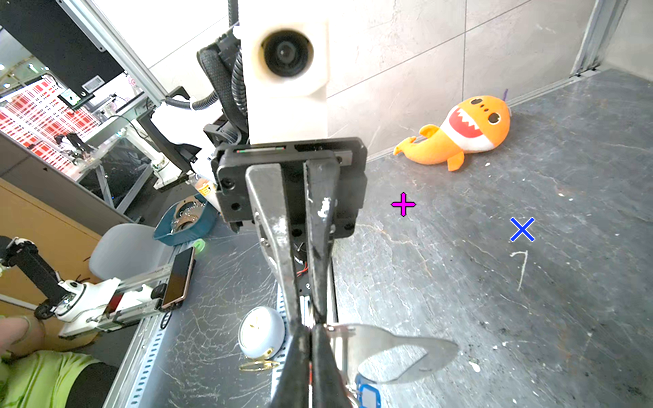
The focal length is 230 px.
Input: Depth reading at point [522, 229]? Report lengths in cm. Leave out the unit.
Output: 39.4
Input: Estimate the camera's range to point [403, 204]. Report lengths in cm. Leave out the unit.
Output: 52.9
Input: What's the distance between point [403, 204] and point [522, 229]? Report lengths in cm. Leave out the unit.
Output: 20.8
